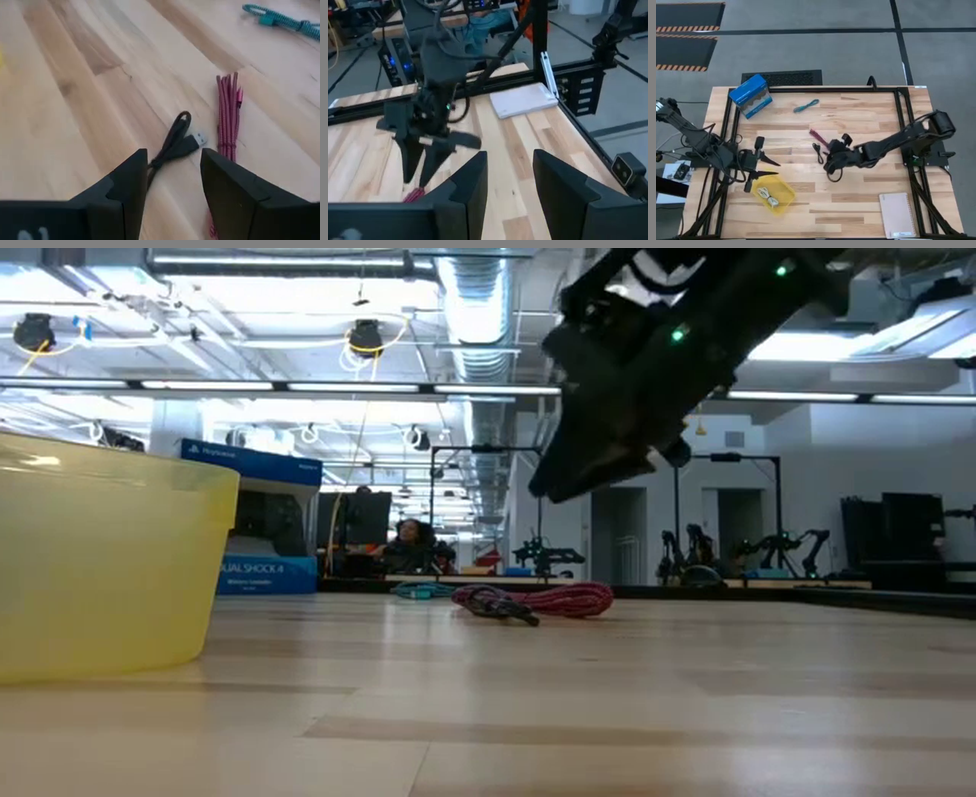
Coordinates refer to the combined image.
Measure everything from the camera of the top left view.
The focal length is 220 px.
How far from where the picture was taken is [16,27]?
0.307 m

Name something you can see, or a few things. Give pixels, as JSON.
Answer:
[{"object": "dark red cable", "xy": [226, 109]}, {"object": "black cable", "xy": [173, 144]}, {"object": "teal cable", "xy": [298, 25]}]

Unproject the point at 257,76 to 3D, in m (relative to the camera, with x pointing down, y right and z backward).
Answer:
(-0.050, 0.113, -0.252)

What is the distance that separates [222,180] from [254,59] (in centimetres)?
23.3

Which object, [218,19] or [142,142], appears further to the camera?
[218,19]

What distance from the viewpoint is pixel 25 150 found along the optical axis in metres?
0.204

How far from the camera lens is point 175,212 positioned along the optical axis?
176mm

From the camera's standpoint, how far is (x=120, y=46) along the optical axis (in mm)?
282

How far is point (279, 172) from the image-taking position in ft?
0.635

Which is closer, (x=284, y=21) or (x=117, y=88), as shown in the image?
(x=117, y=88)

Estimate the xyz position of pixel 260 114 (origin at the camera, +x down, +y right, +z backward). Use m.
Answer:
(-0.005, 0.104, -0.224)

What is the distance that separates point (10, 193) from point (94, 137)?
0.284ft

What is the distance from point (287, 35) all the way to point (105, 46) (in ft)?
0.800

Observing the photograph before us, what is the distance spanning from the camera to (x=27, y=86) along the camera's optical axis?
0.813 feet

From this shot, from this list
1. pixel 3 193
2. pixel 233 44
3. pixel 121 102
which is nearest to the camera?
pixel 3 193

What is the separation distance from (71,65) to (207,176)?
9.28 inches

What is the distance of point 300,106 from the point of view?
0.230 metres

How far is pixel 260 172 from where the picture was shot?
193mm
